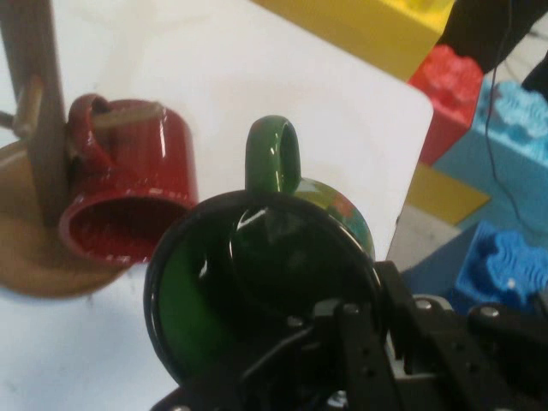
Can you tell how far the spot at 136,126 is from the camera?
Approx. 355 mm

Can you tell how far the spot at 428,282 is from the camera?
Approx. 976 mm

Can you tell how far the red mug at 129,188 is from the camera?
Approx. 318 mm

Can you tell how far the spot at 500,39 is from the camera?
Approx. 998 mm

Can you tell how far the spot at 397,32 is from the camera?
Approx. 898 mm

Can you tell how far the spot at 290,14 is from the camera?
Approx. 942 mm

